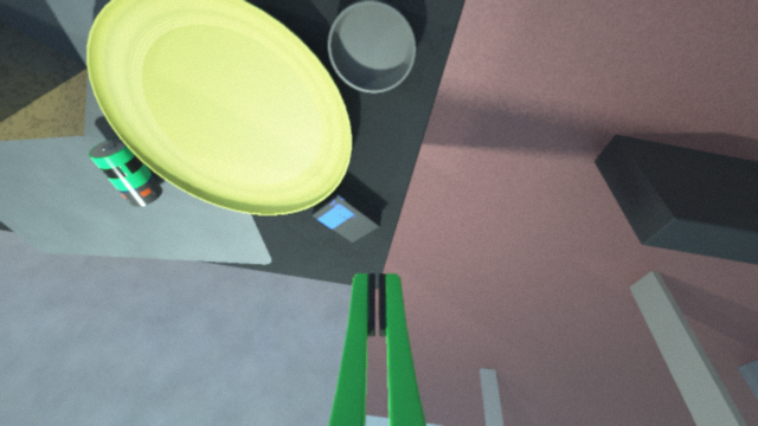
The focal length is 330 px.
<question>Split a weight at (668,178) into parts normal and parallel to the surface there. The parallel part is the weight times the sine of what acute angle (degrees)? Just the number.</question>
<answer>90</answer>
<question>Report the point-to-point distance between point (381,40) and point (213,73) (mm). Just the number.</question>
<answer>134</answer>
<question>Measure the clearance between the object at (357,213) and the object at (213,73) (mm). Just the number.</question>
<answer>6</answer>
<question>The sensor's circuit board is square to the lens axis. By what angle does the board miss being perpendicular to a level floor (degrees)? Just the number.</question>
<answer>43</answer>
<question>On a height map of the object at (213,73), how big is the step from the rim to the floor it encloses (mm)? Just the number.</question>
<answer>16</answer>
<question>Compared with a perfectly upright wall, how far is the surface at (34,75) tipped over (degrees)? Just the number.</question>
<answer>0</answer>
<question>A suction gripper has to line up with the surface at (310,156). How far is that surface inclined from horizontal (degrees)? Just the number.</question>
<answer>2</answer>
